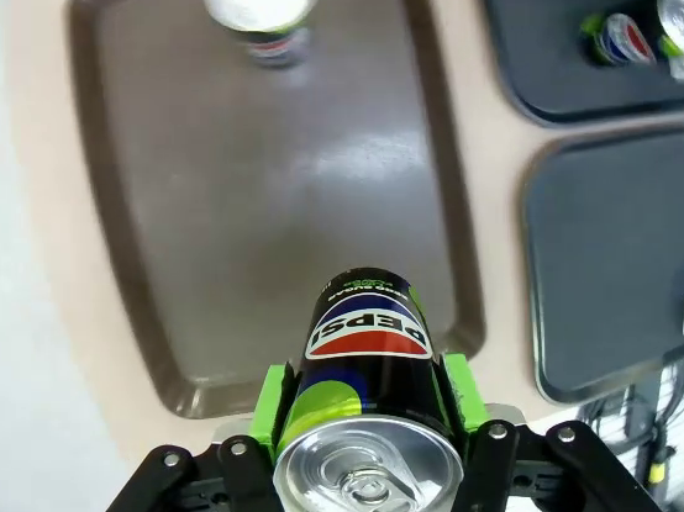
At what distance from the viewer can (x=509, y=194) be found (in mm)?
353

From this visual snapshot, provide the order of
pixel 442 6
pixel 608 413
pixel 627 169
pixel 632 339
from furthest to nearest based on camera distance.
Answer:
pixel 608 413 → pixel 632 339 → pixel 627 169 → pixel 442 6

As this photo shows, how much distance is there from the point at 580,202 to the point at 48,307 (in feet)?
1.645

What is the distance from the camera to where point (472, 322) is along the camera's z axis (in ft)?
1.204

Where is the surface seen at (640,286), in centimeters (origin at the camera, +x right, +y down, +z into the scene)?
(30.0, 3.2, 38.1)

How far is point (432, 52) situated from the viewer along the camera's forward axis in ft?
1.032

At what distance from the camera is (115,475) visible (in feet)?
1.371

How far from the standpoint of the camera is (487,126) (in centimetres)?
33.9

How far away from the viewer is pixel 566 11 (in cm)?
31.3

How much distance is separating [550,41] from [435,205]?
0.579 ft

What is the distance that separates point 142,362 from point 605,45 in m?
0.468

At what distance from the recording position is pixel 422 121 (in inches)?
13.18

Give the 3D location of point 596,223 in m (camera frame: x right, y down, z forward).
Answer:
(0.232, -0.029, 0.362)

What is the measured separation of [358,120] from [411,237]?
0.102 m

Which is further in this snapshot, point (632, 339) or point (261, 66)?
point (632, 339)

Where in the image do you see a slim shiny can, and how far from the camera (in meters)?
(364, 347), 0.134 meters

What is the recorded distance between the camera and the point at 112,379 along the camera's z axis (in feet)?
1.253

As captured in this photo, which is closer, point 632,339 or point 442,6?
point 442,6

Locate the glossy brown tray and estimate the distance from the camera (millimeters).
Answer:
(138,256), 350 millimeters
